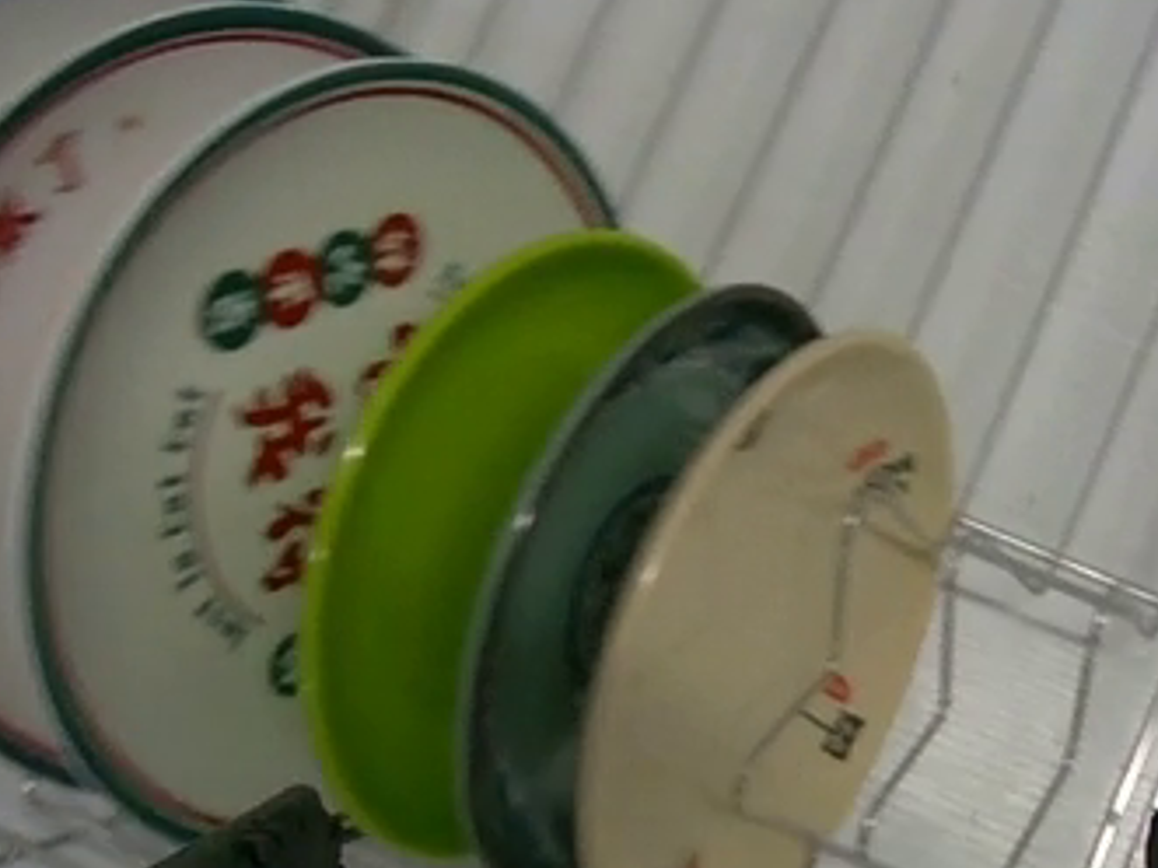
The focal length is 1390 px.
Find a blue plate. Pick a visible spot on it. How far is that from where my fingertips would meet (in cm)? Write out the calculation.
Where the fingertips would meet: pixel (710, 826), depth ≈ 14.9 cm
Blue plate: pixel (666, 390), depth ≈ 27.6 cm
Forward = object depth - fingertip depth = 27.6 - 14.9 = 12.7 cm
Right of the fingertips ≈ -1.0 cm
Down from the fingertips ≈ -6.7 cm
Straight-line distance = sqrt(forward^2 + right^2 + down^2) = sqrt(12.7^2 + (-1.0)^2 + (-6.7)^2) = 14.4 cm
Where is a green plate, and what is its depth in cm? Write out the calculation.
Position in the image: (449, 435)
Edges: (342, 807), (574, 237)
Apparent size = sqrt((574 - 342)^2 + (807 - 237)^2) = 615 px
Physical size ≈ 12.5 cm
Depth = focal length * physical size / apparent size = 1390 * 12.5 / 615 = 28.3 cm
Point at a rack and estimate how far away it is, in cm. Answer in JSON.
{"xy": [1135, 82], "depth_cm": 40.4}
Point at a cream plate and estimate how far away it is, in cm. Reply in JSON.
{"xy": [778, 607], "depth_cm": 29.7}
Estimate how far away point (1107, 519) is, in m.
0.386
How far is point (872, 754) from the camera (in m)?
0.363
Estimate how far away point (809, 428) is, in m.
0.288
